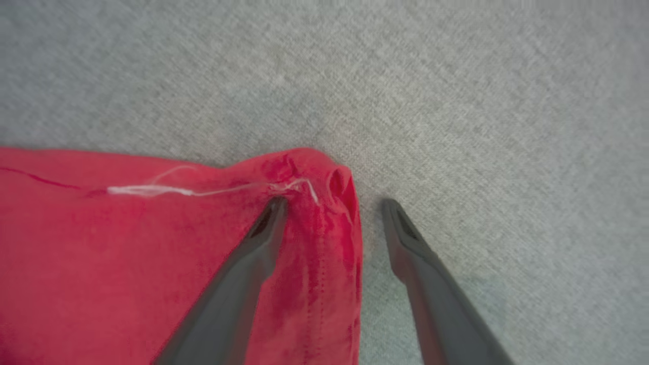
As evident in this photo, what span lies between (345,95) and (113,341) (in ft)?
0.430

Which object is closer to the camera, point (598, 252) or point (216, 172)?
point (216, 172)

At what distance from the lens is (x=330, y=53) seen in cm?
8.8

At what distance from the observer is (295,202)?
9.2 cm

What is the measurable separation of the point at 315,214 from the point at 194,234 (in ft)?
0.147

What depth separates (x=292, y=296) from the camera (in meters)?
0.098

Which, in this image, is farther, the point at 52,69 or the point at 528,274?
the point at 528,274

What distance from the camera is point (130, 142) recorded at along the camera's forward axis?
0.088 m

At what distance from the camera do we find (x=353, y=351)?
105 millimetres

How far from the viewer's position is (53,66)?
0.269 ft

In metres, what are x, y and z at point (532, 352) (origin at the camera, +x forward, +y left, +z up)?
(0.119, -0.106, -0.086)

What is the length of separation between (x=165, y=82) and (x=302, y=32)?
0.051 m

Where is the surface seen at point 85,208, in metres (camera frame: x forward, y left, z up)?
(0.085, 0.084, -0.009)

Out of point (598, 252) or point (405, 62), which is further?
point (598, 252)

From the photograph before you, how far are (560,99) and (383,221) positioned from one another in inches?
3.63

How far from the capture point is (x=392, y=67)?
0.091m

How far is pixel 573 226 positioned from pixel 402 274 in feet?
0.312

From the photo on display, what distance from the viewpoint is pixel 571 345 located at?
0.399 feet

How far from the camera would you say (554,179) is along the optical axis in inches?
4.14

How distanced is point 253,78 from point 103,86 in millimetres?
53

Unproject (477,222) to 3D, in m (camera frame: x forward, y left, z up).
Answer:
(0.104, -0.066, -0.017)
